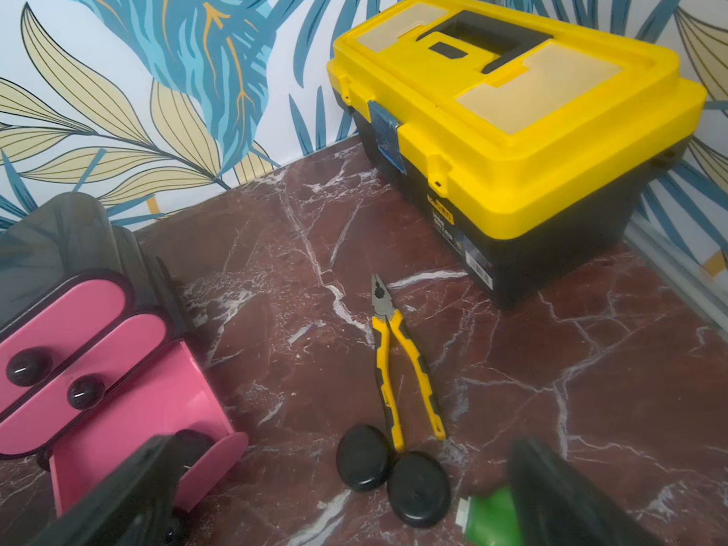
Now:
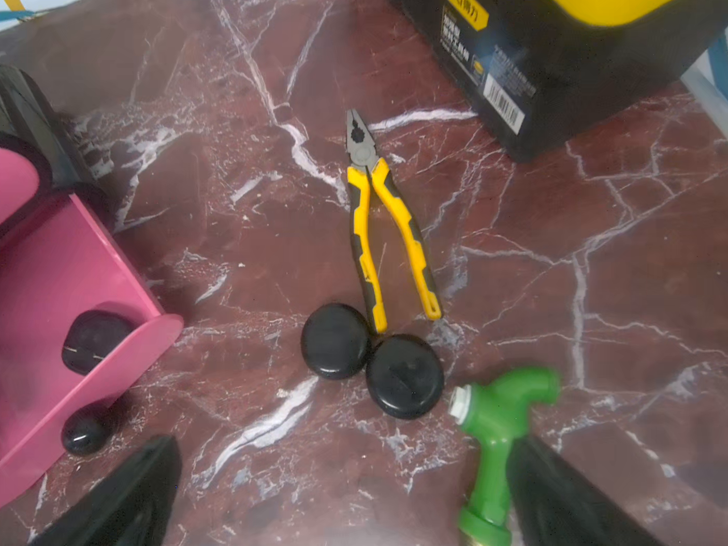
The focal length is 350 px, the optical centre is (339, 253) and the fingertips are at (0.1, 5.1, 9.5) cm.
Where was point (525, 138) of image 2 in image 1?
[500, 293]
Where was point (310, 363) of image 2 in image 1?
[343, 477]
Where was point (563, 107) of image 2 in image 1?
[515, 274]
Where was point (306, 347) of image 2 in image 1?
[340, 463]
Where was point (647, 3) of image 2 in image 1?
[528, 225]
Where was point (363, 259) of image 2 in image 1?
[384, 387]
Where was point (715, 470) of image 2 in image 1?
out of view
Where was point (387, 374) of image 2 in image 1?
[404, 487]
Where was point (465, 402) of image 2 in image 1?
[465, 511]
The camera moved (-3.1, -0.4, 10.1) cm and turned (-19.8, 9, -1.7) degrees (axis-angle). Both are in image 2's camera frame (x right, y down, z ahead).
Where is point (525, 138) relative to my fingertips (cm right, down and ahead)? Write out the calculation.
Same point in image 1: (500, 293)
Lens distortion: small
With the camera's turn undone = (500, 293) rotated by (19.8, -9, 1.7) degrees = (440, 175)
Parallax in x = 440 − 525 = -85 px
Pixels from centre = 440 − 339 = 101 px
Depth = (focal length × move right − pixels from centre × move ahead) / parallax = (350 × (-3.1) − 101 × 10.1) / (-85) = (-1085 − 1020.1) / (-85) = -2105.1 / (-85) = 24.8 cm
Right of the camera ≈ 13.3 cm
Down from the camera ≈ -7.5 cm
Offset = (right, down, depth) − fingertips = (13.3, -7.5, 24.8) − (0.1, 5.1, 9.5) = (13.2, -12.6, 15.3) cm
Between the fingers? no
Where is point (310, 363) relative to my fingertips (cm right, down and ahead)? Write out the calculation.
Same point in image 1: (343, 477)
Lens distortion: small, but non-square pixels can throw off triangulation
Depth by eye ≈ 23.5 cm
Right of the camera ≈ -1.9 cm
Down from the camera ≈ 6.9 cm
Offset = (right, down, depth) − fingertips = (-1.9, 6.9, 23.5) − (0.1, 5.1, 9.5) = (-2.0, 1.8, 14.0) cm
Between the fingers? no
